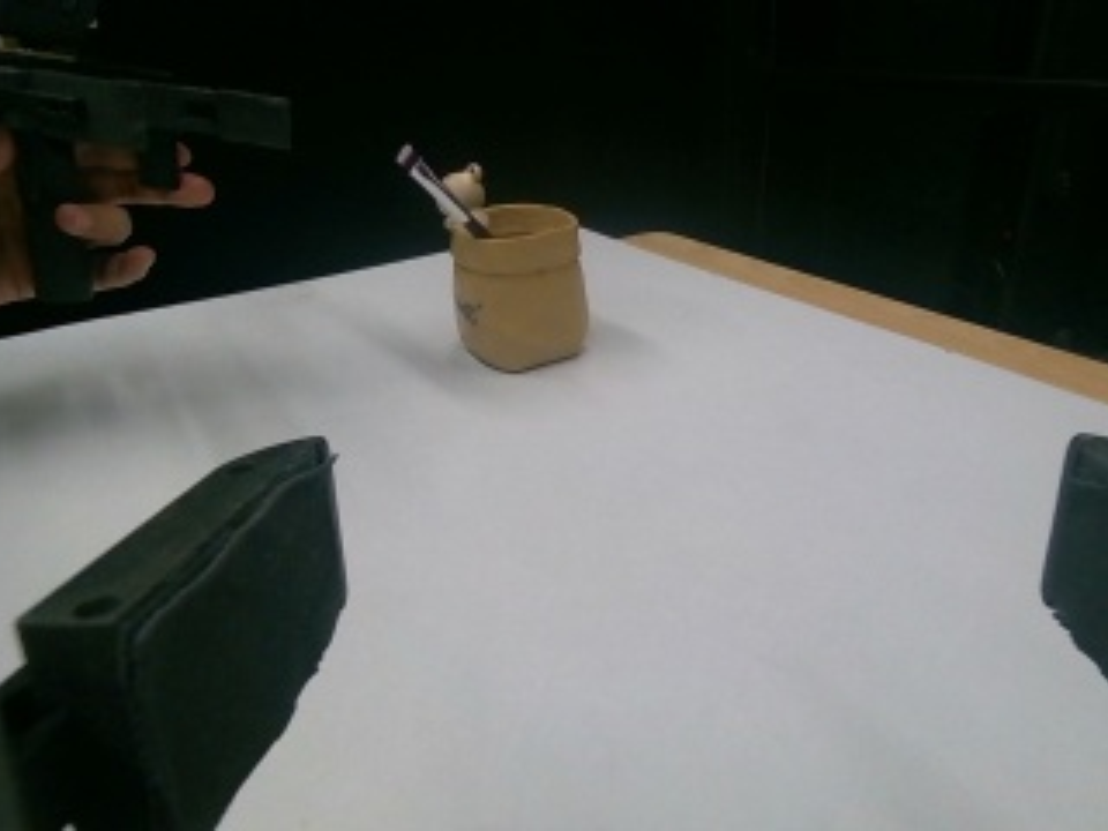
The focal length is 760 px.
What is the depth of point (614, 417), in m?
0.38
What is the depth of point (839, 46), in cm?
152.1
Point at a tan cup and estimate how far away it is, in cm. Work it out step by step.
Position in the image: (517, 268)
Edges: (454, 294), (585, 279)
Span in the image = sqrt((585 - 454)^2 + (294 - 279)^2) = 132 px
Actual span: about 7.4 cm
Depth = focal length * actual span / span in the image = 760 * 7.4 / 132 = 42.6 cm
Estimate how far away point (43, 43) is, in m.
0.34
